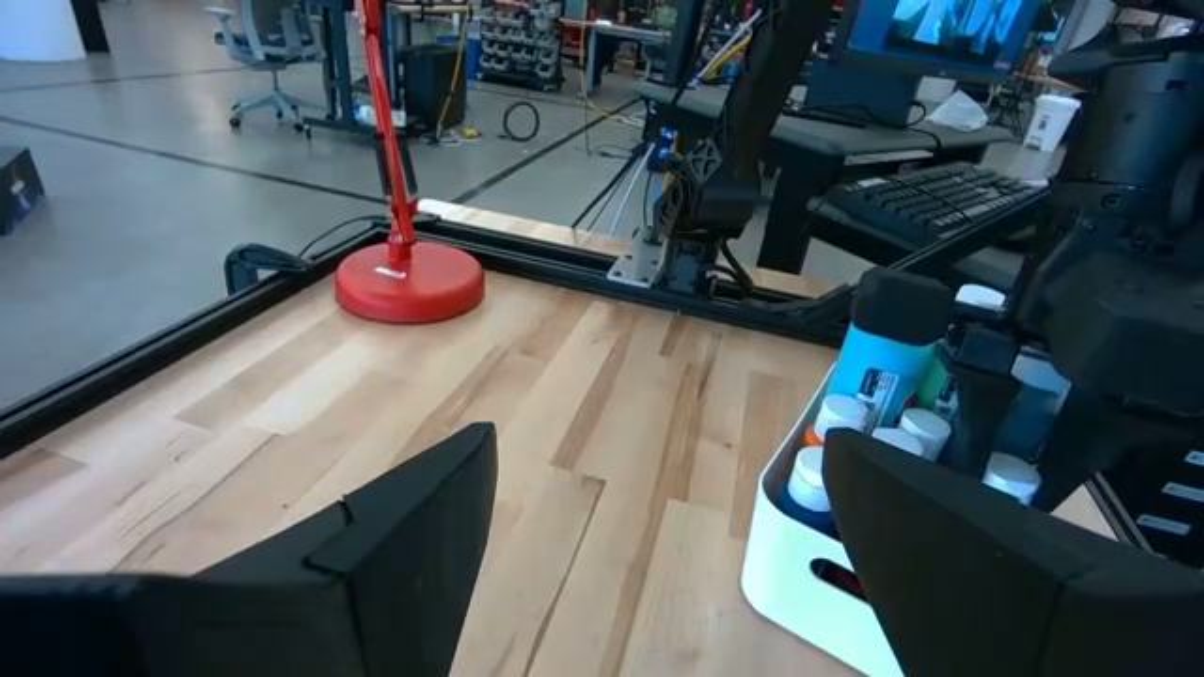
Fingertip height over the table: 22.8 centimetres.
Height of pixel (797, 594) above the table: 3.5 centimetres.
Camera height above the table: 29.9 centimetres.
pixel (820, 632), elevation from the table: 1.6 centimetres.
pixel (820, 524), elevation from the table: 7.6 centimetres.
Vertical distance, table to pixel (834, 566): 5.7 centimetres.
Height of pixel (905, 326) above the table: 18.0 centimetres.
